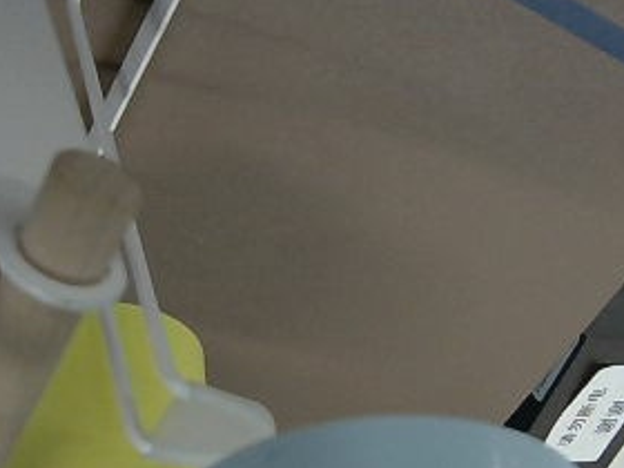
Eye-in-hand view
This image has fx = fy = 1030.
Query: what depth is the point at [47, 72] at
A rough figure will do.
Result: 8 inches
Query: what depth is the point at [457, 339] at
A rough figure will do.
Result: 18 inches
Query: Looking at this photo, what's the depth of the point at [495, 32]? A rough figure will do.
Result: 14 inches
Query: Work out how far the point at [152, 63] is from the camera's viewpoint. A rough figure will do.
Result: 13 inches
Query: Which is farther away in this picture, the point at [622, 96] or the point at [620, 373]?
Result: The point at [620, 373]
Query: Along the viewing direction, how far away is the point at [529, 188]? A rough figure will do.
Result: 16 inches
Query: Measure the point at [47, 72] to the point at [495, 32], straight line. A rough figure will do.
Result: 8 inches
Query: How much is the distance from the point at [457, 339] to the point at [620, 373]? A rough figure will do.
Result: 6 inches
